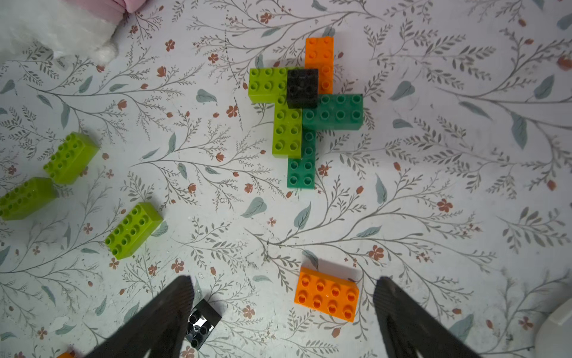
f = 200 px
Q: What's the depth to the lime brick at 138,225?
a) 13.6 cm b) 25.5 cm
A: b
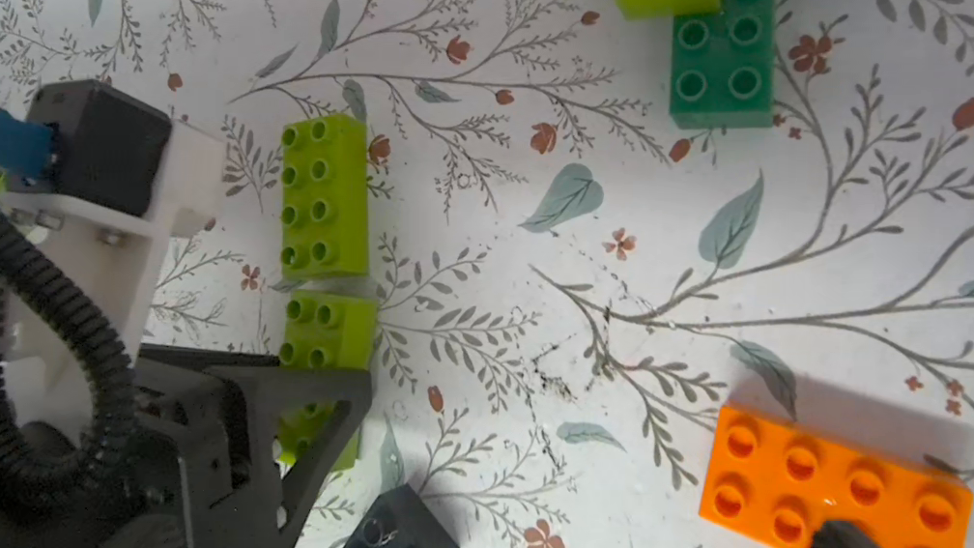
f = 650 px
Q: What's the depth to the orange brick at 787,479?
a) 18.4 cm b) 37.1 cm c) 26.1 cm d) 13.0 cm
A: a
